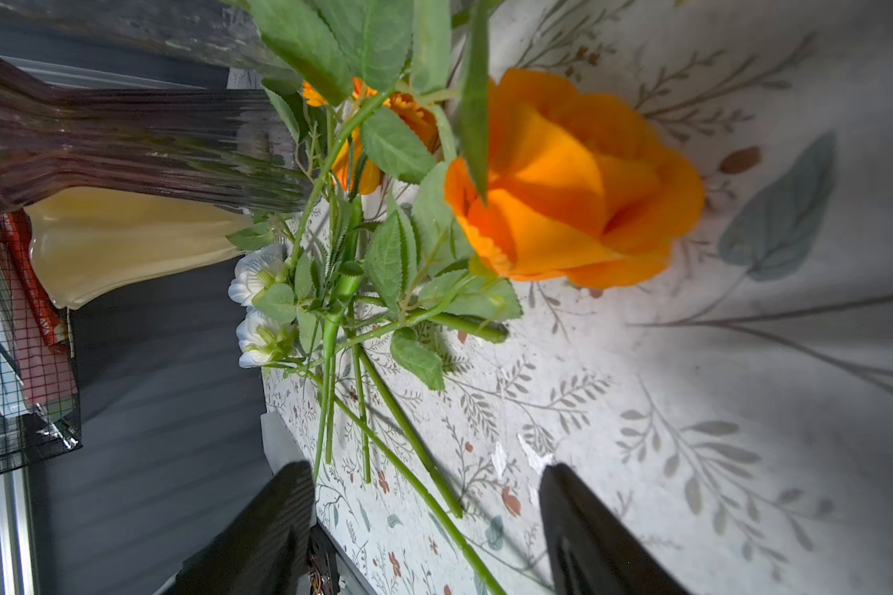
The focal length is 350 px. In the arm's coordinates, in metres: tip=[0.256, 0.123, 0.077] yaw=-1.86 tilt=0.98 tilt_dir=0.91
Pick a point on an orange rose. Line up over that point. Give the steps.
Orange rose: at (596, 194)
Where the gripper would land: (582, 402)
Offset right in the image ≈ 0.025 m
Offset up in the image ≈ 0.071 m
Image right, in the arm's axes = (cos(yaw), sin(yaw)) = (cos(-1.86), sin(-1.86)) = (-0.285, -0.958)
Image up, in the arm's axes = (-sin(yaw), cos(yaw)) = (0.958, -0.285)
Move = offset right · image right + offset up · image up = 0.025 · (-0.285, -0.958) + 0.071 · (0.958, -0.285) = (0.061, -0.044) m
Goal = tip + move = (0.256, 0.123) + (0.061, -0.044) = (0.317, 0.079) m
Length of the move = √(0.061² + (-0.044)²) = 0.075 m
Lined up before the move (within 0.02 m)? 0.075 ≥ 0.02, so no
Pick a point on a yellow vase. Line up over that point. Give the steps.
Yellow vase: at (111, 240)
Where the gripper would land: (582, 402)
Offset right in the image ≈ -0.421 m
Offset up in the image ≈ 0.043 m
Image right, in the arm's axes = (cos(yaw), sin(yaw)) = (cos(-1.86), sin(-1.86)) = (-0.285, -0.958)
Image up, in the arm's axes = (-sin(yaw), cos(yaw)) = (0.958, -0.285)
Move = offset right · image right + offset up · image up = -0.421 · (-0.285, -0.958) + 0.043 · (0.958, -0.285) = (0.161, 0.391) m
Goal = tip + move = (0.256, 0.123) + (0.161, 0.391) = (0.417, 0.514) m
Length of the move = √(0.161² + 0.391²) = 0.423 m
Lined up before the move (within 0.02 m)? 0.423 ≥ 0.02, so no
